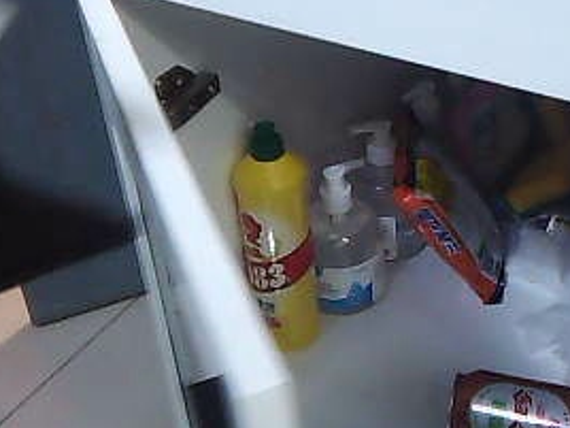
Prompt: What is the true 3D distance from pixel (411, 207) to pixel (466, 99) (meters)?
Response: 0.189 meters.

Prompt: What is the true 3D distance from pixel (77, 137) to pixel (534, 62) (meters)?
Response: 1.083 meters.

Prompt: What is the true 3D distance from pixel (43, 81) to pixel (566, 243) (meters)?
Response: 0.792 meters.

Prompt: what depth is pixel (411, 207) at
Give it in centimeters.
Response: 87.2 centimeters.

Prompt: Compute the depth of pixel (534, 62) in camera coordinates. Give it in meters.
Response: 0.463 meters.

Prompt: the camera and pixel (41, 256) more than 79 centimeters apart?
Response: No.

